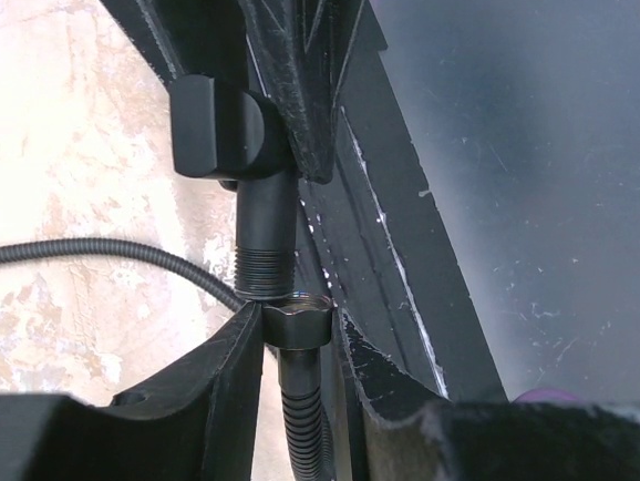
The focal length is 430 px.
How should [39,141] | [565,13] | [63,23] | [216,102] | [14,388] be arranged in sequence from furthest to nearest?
[565,13] → [63,23] → [39,141] → [14,388] → [216,102]

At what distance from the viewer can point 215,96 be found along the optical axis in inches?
4.03

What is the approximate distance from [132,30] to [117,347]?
11.10 inches

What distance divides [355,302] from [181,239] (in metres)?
0.154

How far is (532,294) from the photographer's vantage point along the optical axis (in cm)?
35.9

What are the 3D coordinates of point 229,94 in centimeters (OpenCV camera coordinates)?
(-2.2, -3.6, 10.6)

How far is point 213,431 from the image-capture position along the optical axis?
0.242 ft

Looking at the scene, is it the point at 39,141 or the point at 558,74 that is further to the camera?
the point at 558,74

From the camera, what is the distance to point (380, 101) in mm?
393

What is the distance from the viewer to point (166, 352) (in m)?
0.338

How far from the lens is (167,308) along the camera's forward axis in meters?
0.346

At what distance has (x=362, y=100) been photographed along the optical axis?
39.3 centimetres

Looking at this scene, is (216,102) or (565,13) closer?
(216,102)

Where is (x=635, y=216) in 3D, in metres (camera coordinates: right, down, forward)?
(0.282, -0.021, 0.382)

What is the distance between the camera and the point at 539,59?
0.415m

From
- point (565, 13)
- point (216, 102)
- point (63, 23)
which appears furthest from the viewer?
point (565, 13)

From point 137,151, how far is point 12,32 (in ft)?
0.556

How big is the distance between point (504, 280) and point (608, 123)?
190mm

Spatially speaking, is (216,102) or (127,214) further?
(127,214)

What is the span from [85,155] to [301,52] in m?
0.326

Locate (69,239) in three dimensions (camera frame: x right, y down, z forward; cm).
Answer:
(-20.4, 0.0, 34.9)

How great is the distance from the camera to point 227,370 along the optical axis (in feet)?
0.290

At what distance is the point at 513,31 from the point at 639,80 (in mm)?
131
